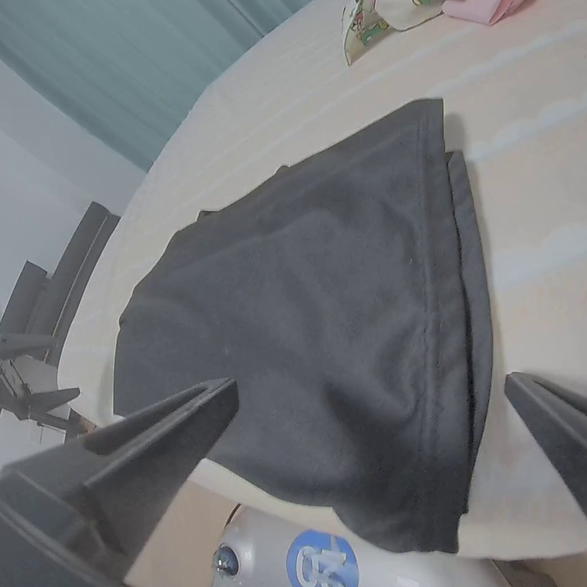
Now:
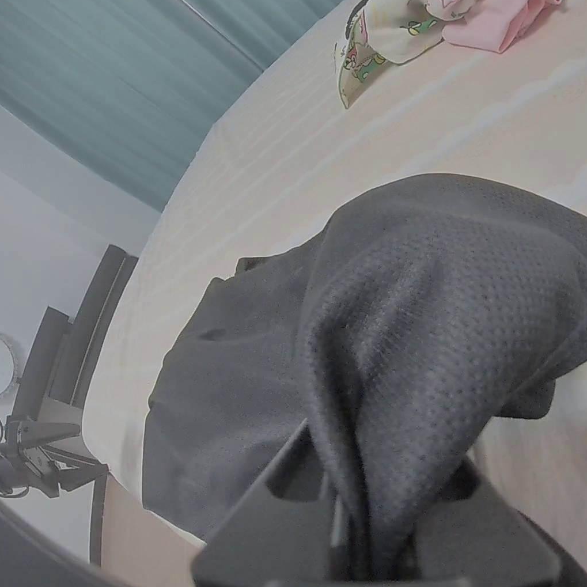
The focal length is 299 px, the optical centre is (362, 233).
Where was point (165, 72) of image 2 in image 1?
[164, 30]
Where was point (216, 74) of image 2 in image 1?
[215, 36]
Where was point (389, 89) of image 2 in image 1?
[389, 50]
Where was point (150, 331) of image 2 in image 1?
[137, 270]
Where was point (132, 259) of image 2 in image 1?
[114, 217]
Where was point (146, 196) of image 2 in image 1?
[133, 156]
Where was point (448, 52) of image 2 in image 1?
[445, 22]
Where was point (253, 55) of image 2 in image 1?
[254, 20]
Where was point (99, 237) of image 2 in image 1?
[83, 194]
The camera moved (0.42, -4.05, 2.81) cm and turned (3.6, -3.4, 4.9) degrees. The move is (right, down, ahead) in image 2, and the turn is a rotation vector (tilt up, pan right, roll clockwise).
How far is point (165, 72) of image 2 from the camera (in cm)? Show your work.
Same point in image 1: (164, 30)
Lens distortion: too large to triangulate
Estimated depth ≈ 142.6 cm
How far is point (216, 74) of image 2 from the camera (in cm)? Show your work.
Same point in image 1: (215, 36)
Lens distortion: too large to triangulate
Estimated depth ≈ 148.0 cm
